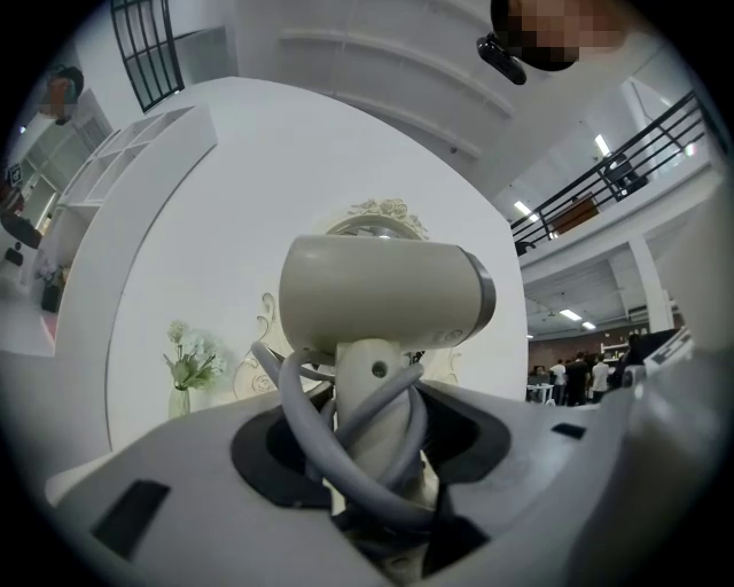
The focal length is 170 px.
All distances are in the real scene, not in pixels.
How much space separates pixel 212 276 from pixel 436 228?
0.806 m

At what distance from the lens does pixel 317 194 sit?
0.552 m

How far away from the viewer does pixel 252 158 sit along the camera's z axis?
0.548 metres

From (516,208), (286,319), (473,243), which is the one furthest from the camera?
(516,208)

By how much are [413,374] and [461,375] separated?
553mm

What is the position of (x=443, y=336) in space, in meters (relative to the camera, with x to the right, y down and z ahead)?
(0.047, 0.026, 0.102)

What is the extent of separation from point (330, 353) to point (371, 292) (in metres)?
0.044

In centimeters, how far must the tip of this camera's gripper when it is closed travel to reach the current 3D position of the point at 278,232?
53.0

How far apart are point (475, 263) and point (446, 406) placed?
9.2 cm

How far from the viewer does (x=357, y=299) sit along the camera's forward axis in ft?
0.284

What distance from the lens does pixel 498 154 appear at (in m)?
2.646

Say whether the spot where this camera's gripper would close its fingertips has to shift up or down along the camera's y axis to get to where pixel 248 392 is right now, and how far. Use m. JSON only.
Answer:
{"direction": "down", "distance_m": 0.186}

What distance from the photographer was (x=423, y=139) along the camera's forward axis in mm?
2810

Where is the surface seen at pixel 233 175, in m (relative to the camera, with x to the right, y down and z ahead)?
(-0.542, -0.477, 0.505)

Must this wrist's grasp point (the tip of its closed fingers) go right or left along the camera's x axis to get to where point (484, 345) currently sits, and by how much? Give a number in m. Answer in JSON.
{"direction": "right", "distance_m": 0.433}

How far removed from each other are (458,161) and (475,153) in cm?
47.5

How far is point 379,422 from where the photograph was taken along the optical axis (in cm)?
7.5

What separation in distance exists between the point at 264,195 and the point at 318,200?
0.197m

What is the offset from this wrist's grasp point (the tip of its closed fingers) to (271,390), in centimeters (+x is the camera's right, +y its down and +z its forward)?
(-24.3, 17.8, 24.4)

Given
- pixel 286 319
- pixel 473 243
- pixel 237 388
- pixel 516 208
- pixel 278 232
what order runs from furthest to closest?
pixel 516 208 > pixel 473 243 > pixel 278 232 > pixel 237 388 > pixel 286 319

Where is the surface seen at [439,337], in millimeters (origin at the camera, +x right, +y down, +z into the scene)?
(44, 27, 102)

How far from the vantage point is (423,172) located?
788 millimetres

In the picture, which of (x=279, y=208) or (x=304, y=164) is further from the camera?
(x=304, y=164)

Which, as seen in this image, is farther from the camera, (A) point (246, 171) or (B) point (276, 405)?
(A) point (246, 171)

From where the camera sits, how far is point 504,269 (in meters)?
0.775

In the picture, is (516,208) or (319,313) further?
(516,208)

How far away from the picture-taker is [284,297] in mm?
82
